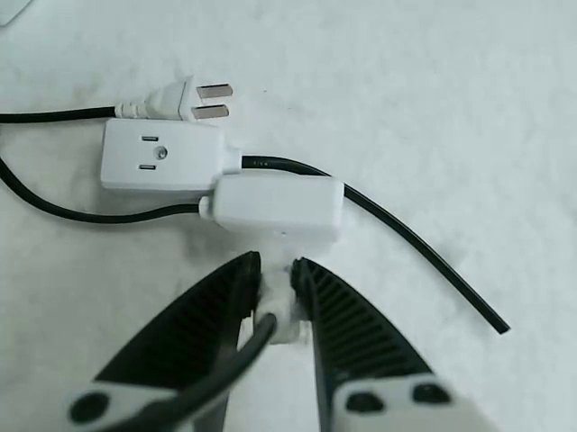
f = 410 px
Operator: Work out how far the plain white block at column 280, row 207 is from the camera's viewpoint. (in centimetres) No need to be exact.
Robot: 15 cm
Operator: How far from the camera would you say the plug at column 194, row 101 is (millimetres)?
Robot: 179 mm
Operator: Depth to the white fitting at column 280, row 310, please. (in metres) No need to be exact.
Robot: 0.12 m
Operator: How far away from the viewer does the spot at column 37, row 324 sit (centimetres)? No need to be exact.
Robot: 17 cm
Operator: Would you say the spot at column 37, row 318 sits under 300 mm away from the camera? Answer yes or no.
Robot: Yes
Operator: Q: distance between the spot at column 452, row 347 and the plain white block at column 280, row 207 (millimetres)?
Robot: 90 mm
